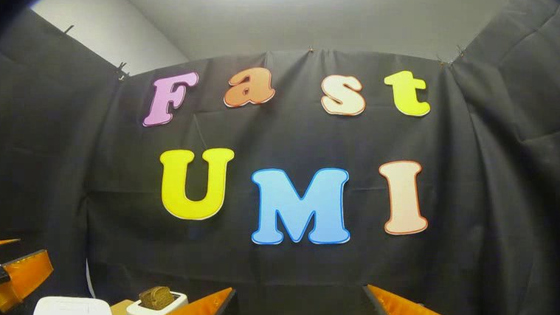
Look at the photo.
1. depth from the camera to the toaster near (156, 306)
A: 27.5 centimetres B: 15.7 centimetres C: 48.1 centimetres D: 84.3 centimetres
C
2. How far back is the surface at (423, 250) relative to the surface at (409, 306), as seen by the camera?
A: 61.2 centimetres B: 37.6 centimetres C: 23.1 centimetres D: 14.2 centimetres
A
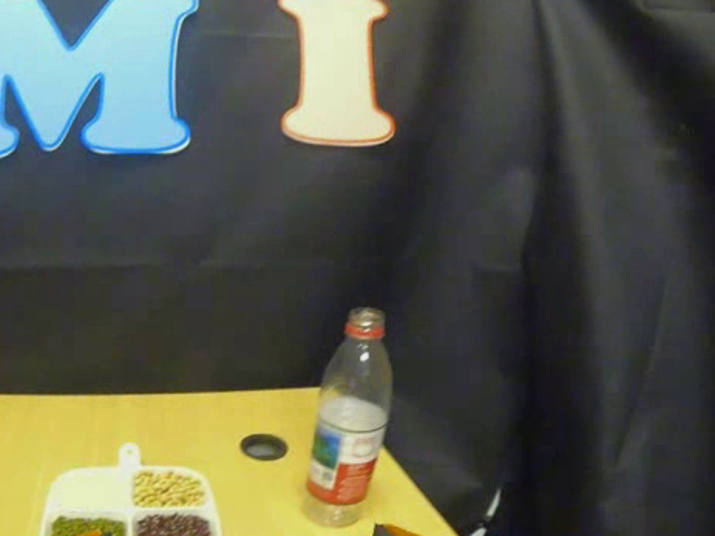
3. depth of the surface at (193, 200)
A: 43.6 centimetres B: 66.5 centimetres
B
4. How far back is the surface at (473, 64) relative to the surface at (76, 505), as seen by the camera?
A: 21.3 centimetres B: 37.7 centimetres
B
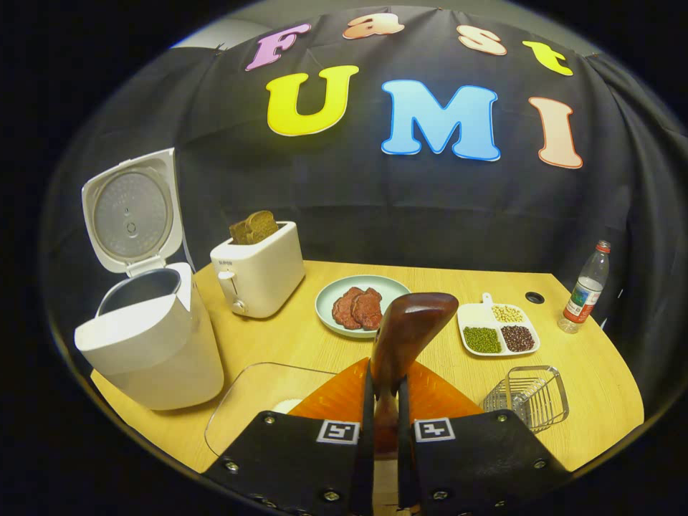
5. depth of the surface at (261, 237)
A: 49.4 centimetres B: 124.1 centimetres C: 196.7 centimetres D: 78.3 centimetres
A
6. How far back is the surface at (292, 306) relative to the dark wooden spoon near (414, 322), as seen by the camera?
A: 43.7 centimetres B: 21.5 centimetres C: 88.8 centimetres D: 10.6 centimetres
A
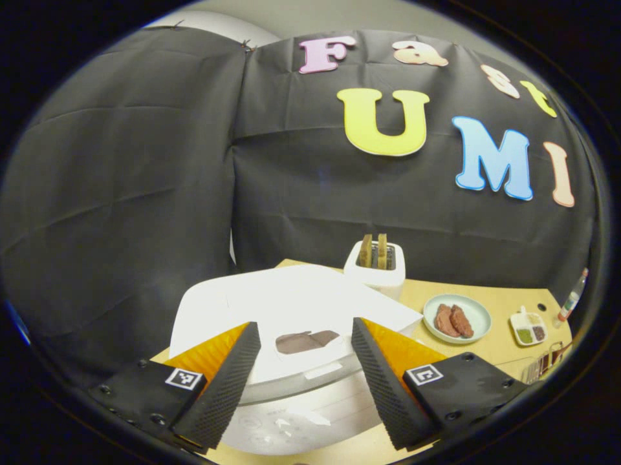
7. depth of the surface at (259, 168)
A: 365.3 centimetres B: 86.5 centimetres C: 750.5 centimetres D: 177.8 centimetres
B
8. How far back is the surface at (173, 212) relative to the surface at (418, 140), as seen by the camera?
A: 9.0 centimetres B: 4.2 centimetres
A
